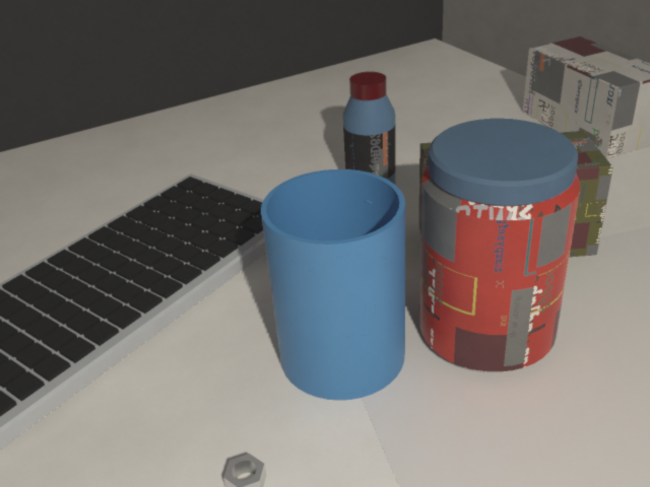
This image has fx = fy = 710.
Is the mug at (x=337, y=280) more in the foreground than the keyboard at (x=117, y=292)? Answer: yes
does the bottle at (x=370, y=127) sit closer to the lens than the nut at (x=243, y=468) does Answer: no
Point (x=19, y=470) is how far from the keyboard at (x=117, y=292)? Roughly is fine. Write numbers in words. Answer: one hundred thirty-nine millimetres
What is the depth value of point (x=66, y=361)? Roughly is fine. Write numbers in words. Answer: four hundred forty-two millimetres
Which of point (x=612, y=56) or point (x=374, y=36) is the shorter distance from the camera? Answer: point (x=612, y=56)
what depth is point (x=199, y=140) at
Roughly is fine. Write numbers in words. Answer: seven hundred thirty-one millimetres
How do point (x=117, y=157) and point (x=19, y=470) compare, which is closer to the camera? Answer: point (x=19, y=470)
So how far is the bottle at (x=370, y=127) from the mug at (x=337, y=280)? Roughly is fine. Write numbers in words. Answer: two hundred thirty-seven millimetres
